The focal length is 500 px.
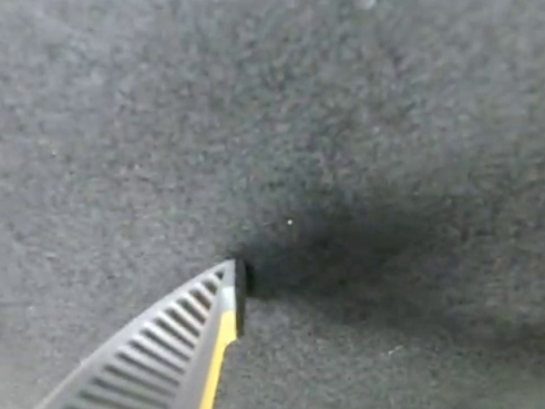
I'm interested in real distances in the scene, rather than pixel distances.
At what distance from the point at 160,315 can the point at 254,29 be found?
56 mm

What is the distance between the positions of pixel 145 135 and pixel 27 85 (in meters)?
0.023

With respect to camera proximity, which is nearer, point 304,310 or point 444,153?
point 444,153

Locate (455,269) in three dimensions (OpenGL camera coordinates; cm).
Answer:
(3.8, -1.3, -10.4)

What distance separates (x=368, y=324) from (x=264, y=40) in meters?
0.071

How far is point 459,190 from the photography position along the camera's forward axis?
0.302 feet

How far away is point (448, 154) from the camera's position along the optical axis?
0.288ft

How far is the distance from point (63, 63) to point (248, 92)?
3.3cm

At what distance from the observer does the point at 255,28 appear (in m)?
0.079

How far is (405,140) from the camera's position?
0.087 m

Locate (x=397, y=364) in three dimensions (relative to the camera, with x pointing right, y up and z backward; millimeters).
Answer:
(31, -40, -126)

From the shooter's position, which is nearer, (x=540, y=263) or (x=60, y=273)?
(x=540, y=263)

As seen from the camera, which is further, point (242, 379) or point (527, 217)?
point (242, 379)

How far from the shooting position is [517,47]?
7.5cm

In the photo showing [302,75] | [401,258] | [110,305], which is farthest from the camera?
[110,305]

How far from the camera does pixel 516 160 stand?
0.285ft

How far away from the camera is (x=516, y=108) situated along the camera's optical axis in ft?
0.266

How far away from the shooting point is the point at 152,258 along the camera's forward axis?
0.378 ft

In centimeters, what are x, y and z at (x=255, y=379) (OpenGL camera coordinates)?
(-0.5, -4.9, -14.1)

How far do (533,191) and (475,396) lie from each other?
66 mm

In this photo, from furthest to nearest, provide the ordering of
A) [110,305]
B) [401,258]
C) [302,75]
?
[110,305], [401,258], [302,75]

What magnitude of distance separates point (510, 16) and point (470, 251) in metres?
0.046

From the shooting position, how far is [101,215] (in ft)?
0.360
